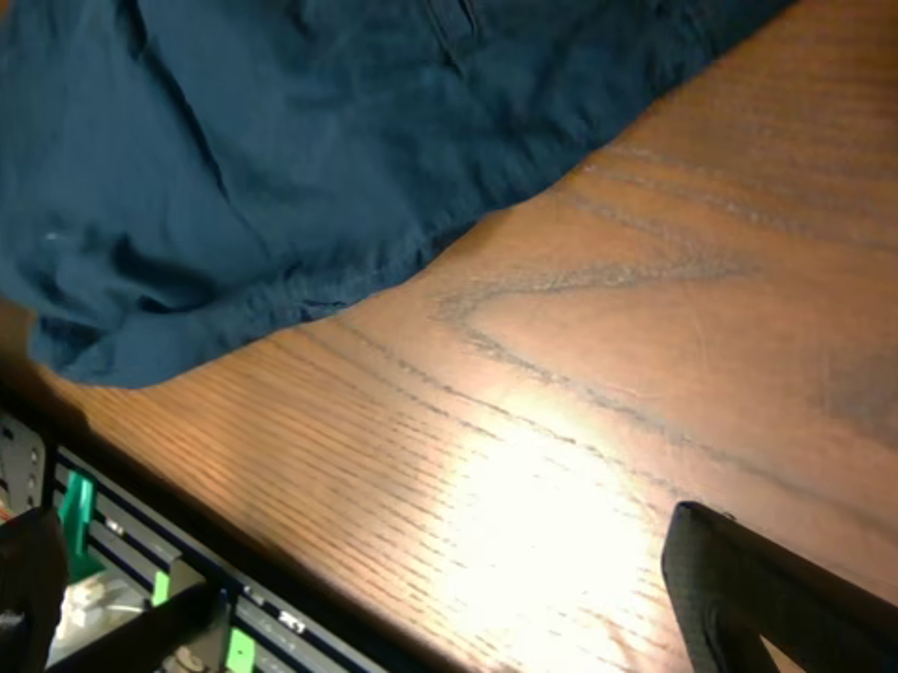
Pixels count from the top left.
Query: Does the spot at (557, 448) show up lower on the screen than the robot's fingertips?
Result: No.
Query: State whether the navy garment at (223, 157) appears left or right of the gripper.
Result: Left.
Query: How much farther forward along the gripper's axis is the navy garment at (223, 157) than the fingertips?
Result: 222 mm.
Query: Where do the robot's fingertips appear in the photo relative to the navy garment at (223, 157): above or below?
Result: Below.
